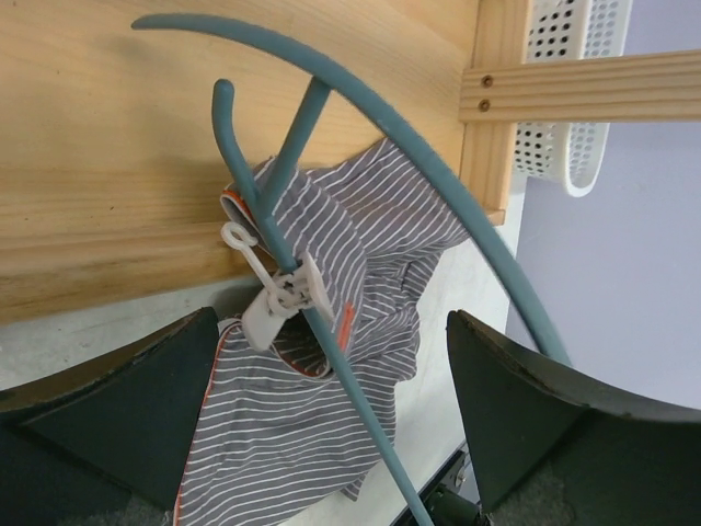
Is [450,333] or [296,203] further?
[296,203]

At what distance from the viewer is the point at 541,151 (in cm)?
46.3

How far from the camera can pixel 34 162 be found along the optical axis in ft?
0.50

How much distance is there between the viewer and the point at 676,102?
0.30 m

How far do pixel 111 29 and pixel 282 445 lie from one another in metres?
0.24

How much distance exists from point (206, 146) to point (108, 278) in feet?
0.31

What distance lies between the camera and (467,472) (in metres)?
0.65

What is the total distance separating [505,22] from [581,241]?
1.351 feet

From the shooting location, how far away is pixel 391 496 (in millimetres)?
466

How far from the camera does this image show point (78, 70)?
0.16 m

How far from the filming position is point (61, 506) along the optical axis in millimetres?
72

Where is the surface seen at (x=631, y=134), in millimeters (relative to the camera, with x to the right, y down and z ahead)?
(410, -193, 616)

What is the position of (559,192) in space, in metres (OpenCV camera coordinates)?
(0.338, -0.121, 0.685)

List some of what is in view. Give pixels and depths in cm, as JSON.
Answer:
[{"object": "clip", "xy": [279, 301], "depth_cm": 15.7}]

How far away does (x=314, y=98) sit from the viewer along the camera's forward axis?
0.12m

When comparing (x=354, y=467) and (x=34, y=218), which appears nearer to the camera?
(x=34, y=218)

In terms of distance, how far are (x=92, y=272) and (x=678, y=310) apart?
738mm
